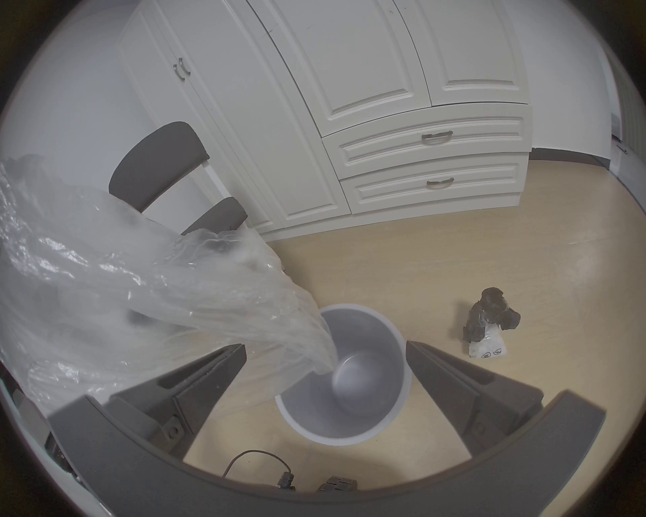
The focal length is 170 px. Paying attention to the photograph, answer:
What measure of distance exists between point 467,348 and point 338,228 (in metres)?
0.75

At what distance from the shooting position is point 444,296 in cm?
45.9

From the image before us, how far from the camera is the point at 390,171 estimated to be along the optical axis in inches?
23.77

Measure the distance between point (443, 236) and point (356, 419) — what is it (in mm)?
668

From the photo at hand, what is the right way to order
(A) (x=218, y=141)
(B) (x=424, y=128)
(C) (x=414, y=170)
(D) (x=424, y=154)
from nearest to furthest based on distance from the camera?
(B) (x=424, y=128) → (D) (x=424, y=154) → (C) (x=414, y=170) → (A) (x=218, y=141)

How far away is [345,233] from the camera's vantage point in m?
0.87

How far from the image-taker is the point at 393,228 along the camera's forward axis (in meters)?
0.75

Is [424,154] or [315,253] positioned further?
[315,253]

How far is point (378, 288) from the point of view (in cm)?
57.9

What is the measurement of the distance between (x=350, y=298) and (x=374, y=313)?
325 millimetres

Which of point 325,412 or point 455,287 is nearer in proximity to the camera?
point 325,412

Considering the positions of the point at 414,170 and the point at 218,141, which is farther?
the point at 218,141

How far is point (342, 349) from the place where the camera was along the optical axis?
418mm

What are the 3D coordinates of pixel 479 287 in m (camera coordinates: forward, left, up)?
(0.418, -0.473, -0.088)

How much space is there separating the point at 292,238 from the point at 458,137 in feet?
3.06

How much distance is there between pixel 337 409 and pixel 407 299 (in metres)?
0.37

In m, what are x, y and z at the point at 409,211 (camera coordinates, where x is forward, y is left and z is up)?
(0.727, -0.386, 0.214)

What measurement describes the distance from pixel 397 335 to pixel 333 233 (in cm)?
71.5

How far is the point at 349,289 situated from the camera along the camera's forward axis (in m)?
0.63

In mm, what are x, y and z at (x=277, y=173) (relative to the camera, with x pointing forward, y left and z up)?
(725, 210, 382)

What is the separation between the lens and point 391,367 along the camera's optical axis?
387 mm

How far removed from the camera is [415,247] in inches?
24.73

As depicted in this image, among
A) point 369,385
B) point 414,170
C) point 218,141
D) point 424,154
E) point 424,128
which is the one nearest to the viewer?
point 369,385
